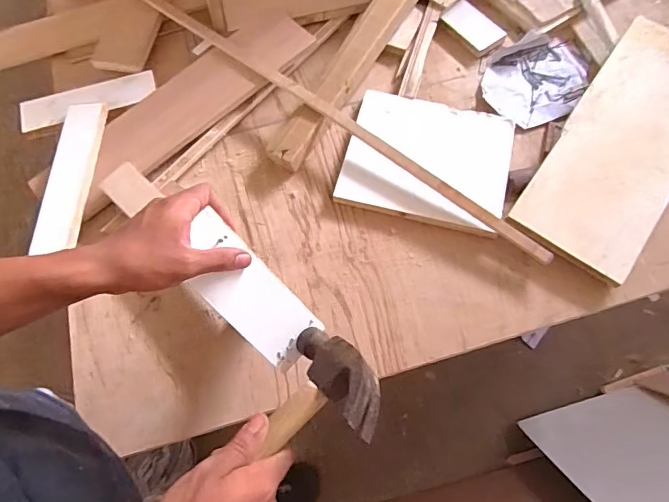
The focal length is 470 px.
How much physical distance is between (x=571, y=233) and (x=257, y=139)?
473mm

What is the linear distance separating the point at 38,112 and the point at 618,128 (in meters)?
0.871

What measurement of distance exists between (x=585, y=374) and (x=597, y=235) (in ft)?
2.805

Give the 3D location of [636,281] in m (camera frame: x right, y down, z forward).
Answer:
(0.397, 0.040, 0.619)

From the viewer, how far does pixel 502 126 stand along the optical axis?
713mm

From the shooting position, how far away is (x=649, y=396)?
1.192 meters

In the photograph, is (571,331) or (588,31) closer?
(588,31)

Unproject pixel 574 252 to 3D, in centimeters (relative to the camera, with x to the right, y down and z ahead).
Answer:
(31.5, 0.2, 61.8)

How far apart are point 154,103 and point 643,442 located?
1.231 m

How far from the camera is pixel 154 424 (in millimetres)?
569

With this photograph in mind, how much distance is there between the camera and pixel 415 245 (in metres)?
0.655

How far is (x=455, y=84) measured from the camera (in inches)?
30.49

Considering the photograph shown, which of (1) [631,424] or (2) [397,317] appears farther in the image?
(1) [631,424]

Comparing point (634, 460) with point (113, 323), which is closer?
point (113, 323)

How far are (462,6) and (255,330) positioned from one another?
69.8 cm

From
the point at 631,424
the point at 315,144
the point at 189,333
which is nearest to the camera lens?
the point at 189,333

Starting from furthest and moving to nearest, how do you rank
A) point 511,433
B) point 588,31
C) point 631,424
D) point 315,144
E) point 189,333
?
point 511,433
point 631,424
point 588,31
point 315,144
point 189,333

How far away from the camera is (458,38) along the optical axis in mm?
806

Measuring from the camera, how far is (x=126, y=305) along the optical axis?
2.082 feet

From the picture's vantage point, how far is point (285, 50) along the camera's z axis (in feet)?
2.403

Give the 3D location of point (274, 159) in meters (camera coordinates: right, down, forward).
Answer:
(-0.089, -0.136, 0.697)

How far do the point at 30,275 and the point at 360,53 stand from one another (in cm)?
56.6

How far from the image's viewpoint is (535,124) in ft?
2.413
